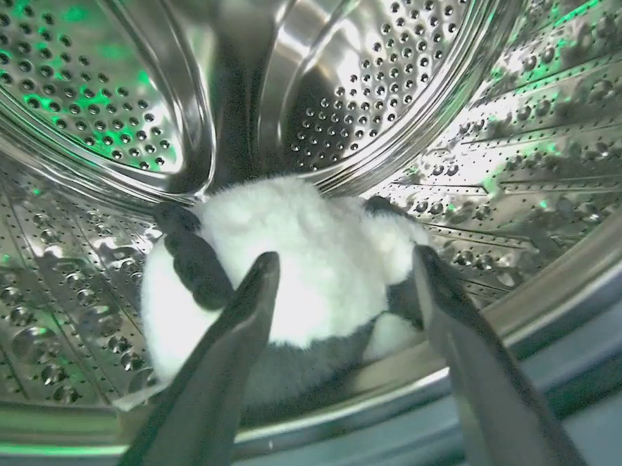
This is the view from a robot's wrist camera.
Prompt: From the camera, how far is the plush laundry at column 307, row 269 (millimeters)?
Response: 145 millimeters

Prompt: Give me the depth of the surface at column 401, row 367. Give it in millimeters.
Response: 149 millimeters

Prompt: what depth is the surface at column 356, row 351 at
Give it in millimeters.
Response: 155 millimeters

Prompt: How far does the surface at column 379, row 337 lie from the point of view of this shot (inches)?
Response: 6.2 inches

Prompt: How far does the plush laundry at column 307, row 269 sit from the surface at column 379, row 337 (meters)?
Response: 0.048 meters

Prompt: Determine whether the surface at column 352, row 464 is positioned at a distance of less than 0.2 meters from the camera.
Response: yes

